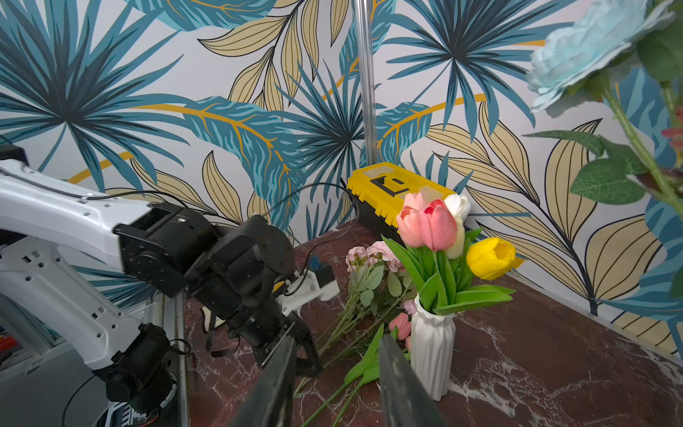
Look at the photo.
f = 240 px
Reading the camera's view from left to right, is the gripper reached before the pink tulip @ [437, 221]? yes
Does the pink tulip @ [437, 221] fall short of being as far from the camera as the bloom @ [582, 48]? no
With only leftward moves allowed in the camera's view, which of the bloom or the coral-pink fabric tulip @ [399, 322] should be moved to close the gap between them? the bloom
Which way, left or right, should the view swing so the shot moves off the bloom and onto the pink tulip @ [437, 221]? left
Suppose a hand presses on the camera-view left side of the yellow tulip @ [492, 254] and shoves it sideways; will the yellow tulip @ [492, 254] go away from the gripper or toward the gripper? away from the gripper
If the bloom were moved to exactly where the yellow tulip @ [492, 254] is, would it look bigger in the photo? no
